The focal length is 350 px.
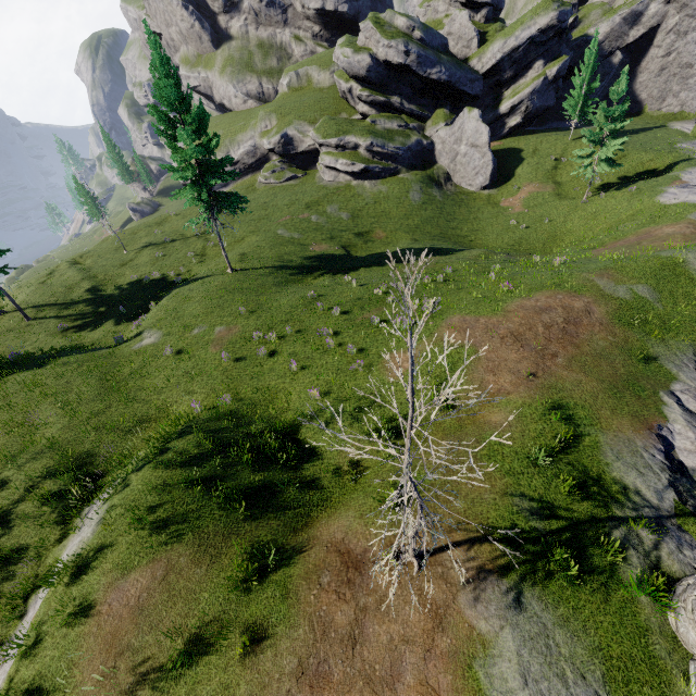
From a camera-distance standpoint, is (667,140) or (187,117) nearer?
(187,117)

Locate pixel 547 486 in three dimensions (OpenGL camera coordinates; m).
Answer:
(6.07, -4.21, -10.58)

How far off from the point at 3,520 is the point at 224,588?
1085 cm

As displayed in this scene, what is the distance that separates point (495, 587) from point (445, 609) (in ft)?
4.47

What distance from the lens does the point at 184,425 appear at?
15.3 m

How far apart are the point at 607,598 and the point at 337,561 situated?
660 cm

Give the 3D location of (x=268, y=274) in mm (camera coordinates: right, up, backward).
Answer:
(-6607, 6068, -28766)

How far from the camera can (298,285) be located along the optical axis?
2755 centimetres

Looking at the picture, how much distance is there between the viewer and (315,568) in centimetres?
963

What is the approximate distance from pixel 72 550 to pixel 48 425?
907cm

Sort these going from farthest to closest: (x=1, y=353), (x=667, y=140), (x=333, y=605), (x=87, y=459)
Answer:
(x=667, y=140)
(x=1, y=353)
(x=87, y=459)
(x=333, y=605)

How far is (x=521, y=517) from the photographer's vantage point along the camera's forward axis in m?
9.89

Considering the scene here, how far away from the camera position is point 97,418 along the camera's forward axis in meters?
17.3

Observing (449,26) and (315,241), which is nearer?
(315,241)

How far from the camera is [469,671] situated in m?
7.56

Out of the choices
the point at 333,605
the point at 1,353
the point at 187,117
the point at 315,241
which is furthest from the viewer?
the point at 315,241

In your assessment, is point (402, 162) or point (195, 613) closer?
point (195, 613)

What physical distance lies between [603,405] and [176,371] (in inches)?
791

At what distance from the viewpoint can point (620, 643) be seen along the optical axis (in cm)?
762

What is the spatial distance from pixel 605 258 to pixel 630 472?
16.2 m

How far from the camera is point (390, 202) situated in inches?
1624

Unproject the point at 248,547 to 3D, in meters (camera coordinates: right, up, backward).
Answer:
(-2.98, -5.98, -10.42)

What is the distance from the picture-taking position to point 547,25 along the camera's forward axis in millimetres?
40875
